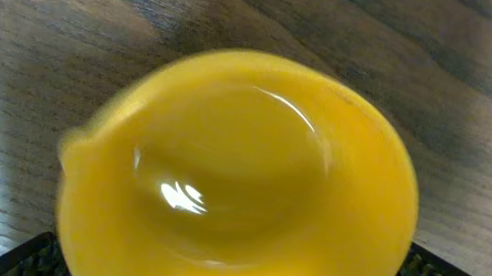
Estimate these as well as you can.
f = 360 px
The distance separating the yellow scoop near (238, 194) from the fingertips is 1.8cm.
